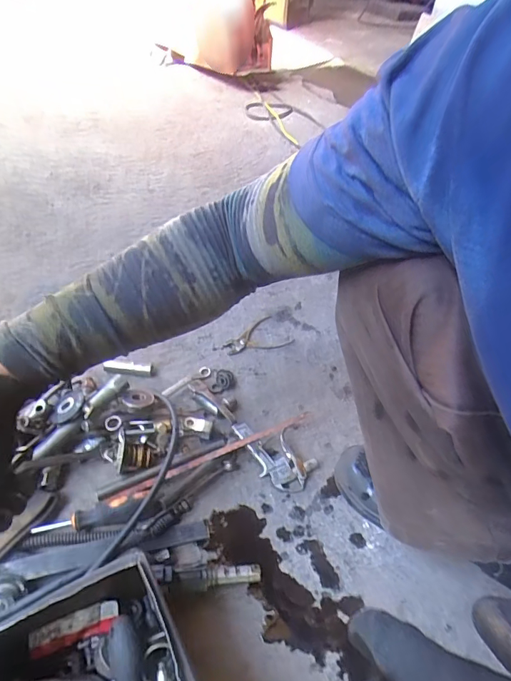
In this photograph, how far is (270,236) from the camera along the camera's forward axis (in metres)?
0.300

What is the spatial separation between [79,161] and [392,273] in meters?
1.291

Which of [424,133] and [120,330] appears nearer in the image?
[424,133]

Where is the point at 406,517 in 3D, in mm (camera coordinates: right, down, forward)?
(160, 188, 447)

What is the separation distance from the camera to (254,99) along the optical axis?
1744 mm

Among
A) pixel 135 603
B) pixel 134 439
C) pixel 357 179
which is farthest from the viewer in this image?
pixel 134 439

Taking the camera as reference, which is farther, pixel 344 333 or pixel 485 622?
pixel 344 333

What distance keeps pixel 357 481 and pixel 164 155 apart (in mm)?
1195

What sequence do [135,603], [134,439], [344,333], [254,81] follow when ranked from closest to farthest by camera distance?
[344,333]
[135,603]
[134,439]
[254,81]

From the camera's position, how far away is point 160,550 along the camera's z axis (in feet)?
1.631

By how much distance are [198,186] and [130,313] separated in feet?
3.313

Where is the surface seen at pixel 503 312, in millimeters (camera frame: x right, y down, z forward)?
(122, -14, 207)

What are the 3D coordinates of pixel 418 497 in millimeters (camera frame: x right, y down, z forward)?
(168, 162, 434)

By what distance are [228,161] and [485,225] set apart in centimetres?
128.1

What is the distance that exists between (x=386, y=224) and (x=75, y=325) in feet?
0.719

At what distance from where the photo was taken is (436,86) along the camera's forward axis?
19.4cm

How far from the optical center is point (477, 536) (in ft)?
1.418

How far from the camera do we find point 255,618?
18.37 inches

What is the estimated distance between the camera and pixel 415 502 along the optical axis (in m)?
0.437

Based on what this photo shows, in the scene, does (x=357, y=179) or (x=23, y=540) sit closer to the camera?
(x=357, y=179)

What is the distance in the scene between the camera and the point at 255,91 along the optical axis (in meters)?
1.779

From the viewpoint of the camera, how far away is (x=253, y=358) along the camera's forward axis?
0.742 m

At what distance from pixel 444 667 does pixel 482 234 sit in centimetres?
18.1
